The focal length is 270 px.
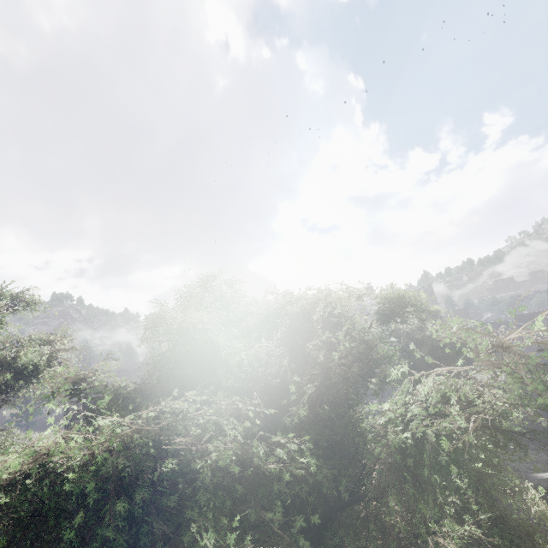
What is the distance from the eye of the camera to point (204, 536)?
1.71m

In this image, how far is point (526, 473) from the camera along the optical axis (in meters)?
11.6

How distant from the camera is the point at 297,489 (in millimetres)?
2393

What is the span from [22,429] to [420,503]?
4679cm

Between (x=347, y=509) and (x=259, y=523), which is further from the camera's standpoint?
(x=347, y=509)

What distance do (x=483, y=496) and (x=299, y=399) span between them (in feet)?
9.31

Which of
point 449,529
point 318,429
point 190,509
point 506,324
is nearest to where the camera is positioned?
point 190,509

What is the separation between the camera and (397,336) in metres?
16.6

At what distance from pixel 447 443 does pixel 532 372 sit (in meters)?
0.64

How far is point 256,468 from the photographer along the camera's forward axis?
8.82 feet

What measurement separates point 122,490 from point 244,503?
1.21 metres

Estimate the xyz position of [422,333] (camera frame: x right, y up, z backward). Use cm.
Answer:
(820, -328, -1512)

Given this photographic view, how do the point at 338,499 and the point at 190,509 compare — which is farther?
the point at 338,499

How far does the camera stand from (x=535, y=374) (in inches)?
59.4

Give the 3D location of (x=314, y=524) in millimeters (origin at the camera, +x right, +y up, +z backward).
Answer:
(585, -3603, -3941)

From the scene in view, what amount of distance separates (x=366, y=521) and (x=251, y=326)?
4296 mm

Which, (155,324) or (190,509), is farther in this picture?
(155,324)

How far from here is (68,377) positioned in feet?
12.5

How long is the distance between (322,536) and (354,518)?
932 millimetres

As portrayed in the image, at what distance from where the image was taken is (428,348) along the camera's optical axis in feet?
46.5

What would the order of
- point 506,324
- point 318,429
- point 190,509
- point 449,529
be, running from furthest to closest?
point 506,324 > point 449,529 > point 318,429 > point 190,509

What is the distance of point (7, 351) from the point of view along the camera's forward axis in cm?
676

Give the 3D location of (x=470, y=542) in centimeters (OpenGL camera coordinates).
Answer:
(258, -352, -360)
